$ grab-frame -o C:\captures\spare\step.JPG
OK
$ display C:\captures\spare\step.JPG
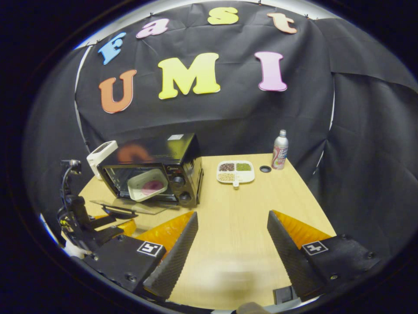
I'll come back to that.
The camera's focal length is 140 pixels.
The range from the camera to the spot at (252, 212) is 38 centimetres.
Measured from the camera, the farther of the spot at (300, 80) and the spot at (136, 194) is the spot at (300, 80).
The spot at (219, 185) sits 53 centimetres from the camera.
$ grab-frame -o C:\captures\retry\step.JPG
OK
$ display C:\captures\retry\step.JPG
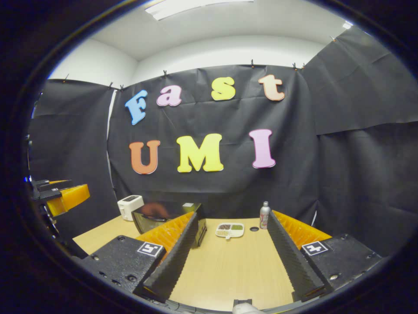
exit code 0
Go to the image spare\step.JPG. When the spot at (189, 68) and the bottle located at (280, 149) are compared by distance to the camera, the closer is the bottle located at (280, 149).
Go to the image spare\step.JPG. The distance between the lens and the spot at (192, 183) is 40 centimetres.
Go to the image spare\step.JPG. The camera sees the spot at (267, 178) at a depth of 53 centimetres.
